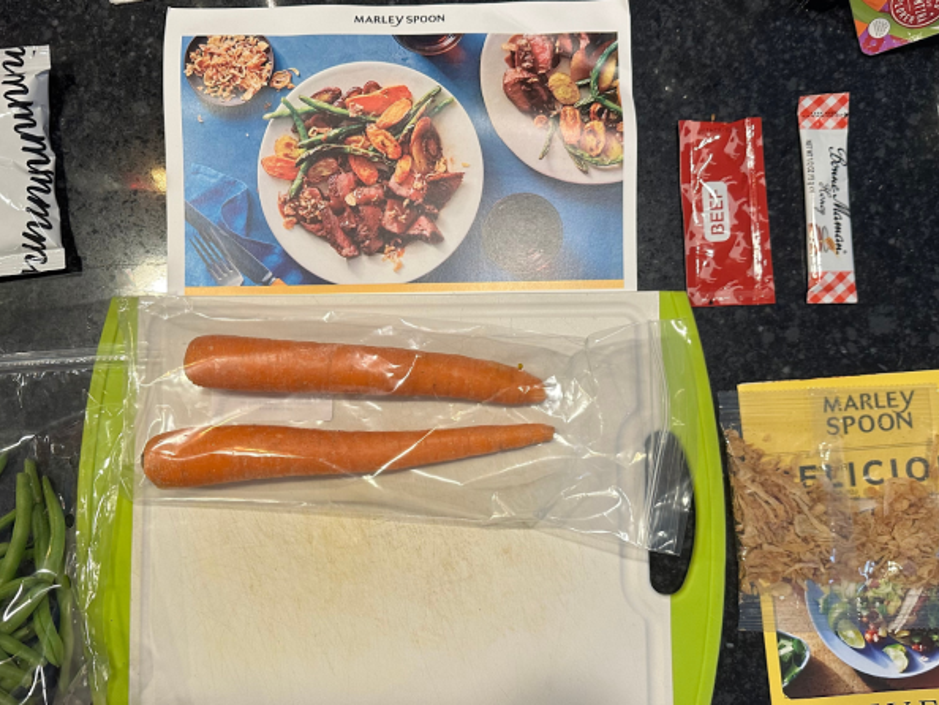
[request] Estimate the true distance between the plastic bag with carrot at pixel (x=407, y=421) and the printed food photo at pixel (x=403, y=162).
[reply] Somewhere around 0.123 meters.
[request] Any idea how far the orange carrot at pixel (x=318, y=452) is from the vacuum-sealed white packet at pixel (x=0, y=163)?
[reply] The distance is about 0.203 meters.
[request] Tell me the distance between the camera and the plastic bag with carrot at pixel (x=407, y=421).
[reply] Estimated at 0.368 meters.
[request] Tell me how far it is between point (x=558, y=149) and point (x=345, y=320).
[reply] Roughly 0.130 meters in a straight line.
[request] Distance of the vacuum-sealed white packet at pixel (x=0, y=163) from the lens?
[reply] 0.373 meters or so.
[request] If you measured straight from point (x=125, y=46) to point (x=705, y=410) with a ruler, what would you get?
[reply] Straight line: 0.326 meters.
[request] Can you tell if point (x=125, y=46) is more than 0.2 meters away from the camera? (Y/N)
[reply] Y
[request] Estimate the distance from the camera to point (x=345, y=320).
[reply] Estimated at 0.371 meters.
